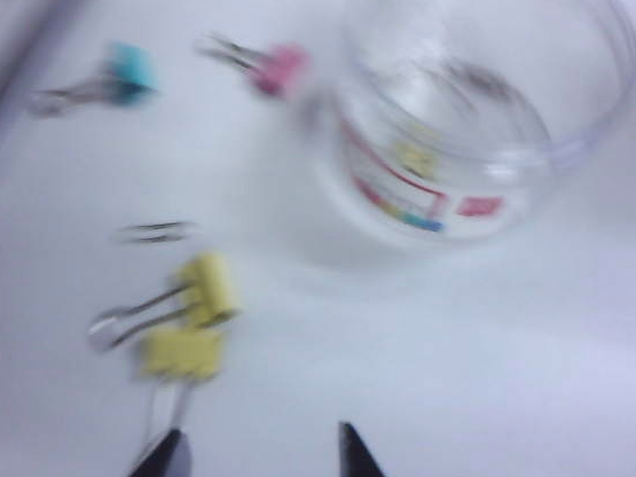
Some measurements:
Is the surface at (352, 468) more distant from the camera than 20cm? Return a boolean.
false
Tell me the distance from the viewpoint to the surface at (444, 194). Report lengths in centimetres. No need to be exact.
Around 17cm.
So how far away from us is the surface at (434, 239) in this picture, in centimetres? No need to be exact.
Estimated at 21cm.
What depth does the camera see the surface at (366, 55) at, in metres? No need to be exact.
It's roughly 0.26m from the lens.
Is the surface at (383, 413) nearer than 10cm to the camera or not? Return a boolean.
false
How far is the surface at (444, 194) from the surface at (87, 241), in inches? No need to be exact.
Approximately 5in.
